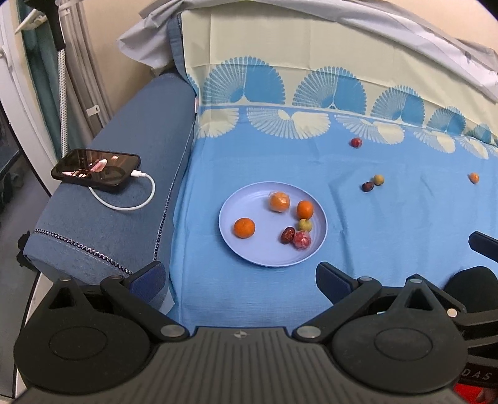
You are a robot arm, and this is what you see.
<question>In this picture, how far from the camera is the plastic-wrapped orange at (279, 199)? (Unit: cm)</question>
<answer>roughly 43.6cm</answer>
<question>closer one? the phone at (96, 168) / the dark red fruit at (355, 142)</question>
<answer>the phone</answer>
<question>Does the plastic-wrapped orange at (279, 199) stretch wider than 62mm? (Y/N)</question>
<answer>N</answer>
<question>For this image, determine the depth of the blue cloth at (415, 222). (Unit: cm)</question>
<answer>roughly 41.4cm</answer>
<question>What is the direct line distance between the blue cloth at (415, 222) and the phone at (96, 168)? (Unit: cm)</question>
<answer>roughly 63.2cm</answer>
